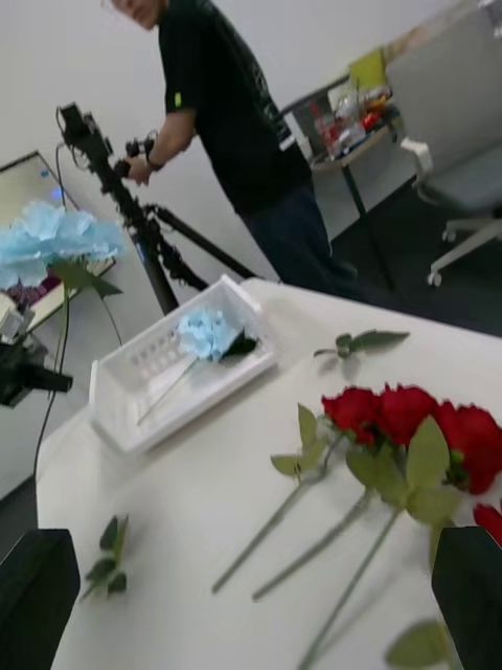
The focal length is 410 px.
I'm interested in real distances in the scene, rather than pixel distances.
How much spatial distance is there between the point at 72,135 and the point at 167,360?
649 mm

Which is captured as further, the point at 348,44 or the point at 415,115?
the point at 348,44

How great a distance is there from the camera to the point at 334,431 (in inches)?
22.88

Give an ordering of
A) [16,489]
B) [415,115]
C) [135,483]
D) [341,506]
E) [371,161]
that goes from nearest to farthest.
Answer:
[341,506] < [135,483] < [415,115] < [16,489] < [371,161]

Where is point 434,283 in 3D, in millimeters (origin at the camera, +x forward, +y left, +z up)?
(1911, -880, 249)

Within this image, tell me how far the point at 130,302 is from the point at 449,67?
72.94 inches

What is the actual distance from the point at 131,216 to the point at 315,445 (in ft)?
3.046

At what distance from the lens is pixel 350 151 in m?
1.757

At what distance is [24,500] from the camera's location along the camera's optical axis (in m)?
2.241

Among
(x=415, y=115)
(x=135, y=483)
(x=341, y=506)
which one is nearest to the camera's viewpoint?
(x=341, y=506)

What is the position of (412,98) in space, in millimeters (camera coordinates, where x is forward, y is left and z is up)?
(1657, -679, 968)

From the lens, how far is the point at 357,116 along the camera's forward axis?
1881 mm

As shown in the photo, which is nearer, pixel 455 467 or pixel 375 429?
pixel 455 467

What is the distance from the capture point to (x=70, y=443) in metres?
0.943

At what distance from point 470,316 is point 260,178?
1.029 metres

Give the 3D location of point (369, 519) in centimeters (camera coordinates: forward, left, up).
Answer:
(45.8, -13.9, -20.5)

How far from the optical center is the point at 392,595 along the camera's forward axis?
389mm

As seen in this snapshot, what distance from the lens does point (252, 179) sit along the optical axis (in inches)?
51.49

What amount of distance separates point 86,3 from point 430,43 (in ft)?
4.687

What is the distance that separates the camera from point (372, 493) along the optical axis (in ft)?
1.570

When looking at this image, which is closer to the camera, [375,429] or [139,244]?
[375,429]

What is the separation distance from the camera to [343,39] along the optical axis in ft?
7.462

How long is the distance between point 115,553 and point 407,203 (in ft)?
9.235
